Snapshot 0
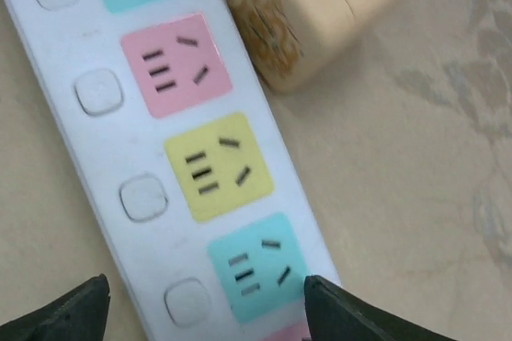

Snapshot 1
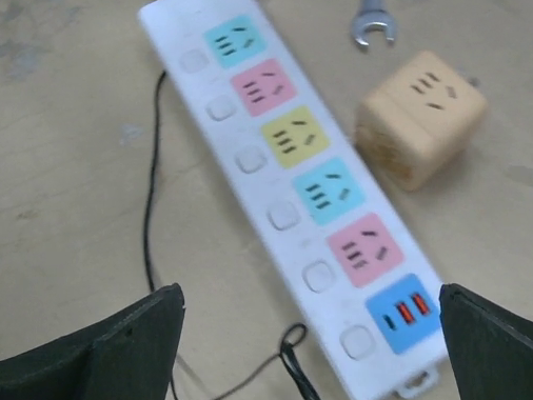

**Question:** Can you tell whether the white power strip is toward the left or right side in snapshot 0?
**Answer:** left

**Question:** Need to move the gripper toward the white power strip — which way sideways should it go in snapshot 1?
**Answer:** right

